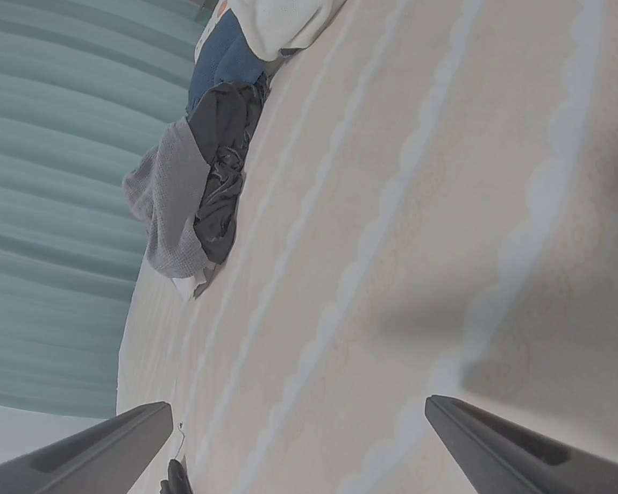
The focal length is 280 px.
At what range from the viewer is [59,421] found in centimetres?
161.7

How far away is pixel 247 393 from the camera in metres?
0.218

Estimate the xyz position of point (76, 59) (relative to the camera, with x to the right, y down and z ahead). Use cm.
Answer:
(-108.0, -91.6, 91.7)

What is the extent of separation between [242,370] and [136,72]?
152.5cm

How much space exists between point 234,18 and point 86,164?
54.53 inches

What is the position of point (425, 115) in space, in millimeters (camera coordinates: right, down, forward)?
(68, -77, 148)

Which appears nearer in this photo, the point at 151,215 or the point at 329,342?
the point at 329,342

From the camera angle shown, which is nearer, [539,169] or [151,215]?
[539,169]

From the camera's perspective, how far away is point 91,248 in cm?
135.7

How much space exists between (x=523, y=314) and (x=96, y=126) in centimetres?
166.1

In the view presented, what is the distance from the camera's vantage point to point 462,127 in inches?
5.02

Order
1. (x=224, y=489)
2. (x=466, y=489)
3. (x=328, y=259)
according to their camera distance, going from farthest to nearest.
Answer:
(x=224, y=489) → (x=328, y=259) → (x=466, y=489)

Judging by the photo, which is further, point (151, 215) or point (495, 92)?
point (151, 215)

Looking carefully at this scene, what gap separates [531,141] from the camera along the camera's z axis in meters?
0.098

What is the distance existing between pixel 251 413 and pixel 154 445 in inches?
6.13

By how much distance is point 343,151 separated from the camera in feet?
0.662

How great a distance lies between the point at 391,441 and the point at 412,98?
0.629 ft

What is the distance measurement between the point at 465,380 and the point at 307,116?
25.1 cm

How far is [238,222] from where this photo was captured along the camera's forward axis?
32.6 centimetres

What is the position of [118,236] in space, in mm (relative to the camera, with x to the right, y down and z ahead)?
(-1105, -77, 1414)

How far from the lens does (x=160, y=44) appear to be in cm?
109.6

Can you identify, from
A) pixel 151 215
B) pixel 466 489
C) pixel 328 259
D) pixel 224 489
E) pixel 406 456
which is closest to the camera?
pixel 466 489

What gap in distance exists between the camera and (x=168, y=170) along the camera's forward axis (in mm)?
303
